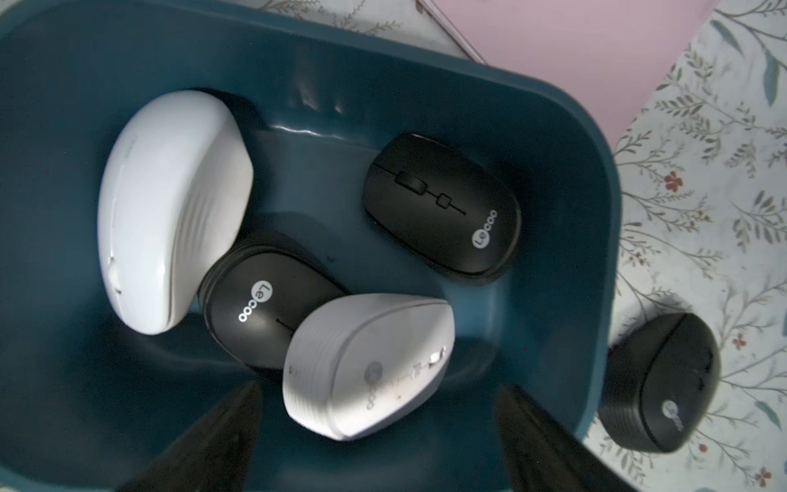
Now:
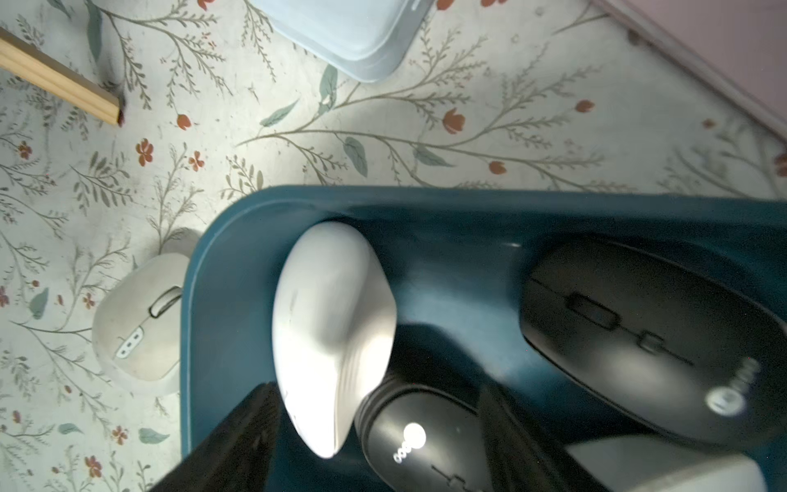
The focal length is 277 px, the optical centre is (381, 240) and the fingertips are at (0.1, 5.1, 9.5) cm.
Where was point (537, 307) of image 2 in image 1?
[376, 185]
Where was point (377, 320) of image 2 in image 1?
[229, 181]
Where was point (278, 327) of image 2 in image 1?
[108, 181]
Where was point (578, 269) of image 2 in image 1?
[405, 154]
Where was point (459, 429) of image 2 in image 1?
[304, 284]
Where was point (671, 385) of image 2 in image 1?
[454, 230]
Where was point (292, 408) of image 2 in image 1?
[116, 279]
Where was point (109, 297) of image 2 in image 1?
out of view
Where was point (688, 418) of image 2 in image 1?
[463, 252]
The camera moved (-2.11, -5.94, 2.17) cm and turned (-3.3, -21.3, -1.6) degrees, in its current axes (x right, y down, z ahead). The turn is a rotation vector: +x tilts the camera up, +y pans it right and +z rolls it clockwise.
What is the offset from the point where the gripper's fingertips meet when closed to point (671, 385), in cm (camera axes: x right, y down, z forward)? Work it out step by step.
Match in image 1: (454, 230)
Lens distortion: small
Corrected for the turn = (454, 230) rotated by (3.3, 21.3, 1.6) degrees = (584, 214)
Shift in y = 214 - 385 = -171 px
Pixels from centre = 214 - 240 = -26 px
Depth = (focal length * move down - pixels from centre * move ahead) / shift = (277 * (-5.94) - (-26) * 2.17) / (-171) = (-1645.38 - (-56.42)) / (-171) = -1588.96 / (-171) = 9.3 cm
Right of the camera ~ 9.8 cm
Down from the camera ~ 4.6 cm
Offset = (right, down, depth) - fingertips = (9.8, 4.6, 9.3) - (0.1, 5.1, 9.5) = (9.7, -0.5, -0.2) cm
Between the fingers? no
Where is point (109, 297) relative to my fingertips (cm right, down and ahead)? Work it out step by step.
Match in image 1: out of view, so can't triangulate
Depth by eye ~ 16.4 cm
Right of the camera ~ -16.2 cm
Down from the camera ~ 3.1 cm
Offset = (right, down, depth) - fingertips = (-16.2, 3.1, 16.4) - (0.1, 5.1, 9.5) = (-16.3, -2.0, 6.9) cm
Between the fingers? no
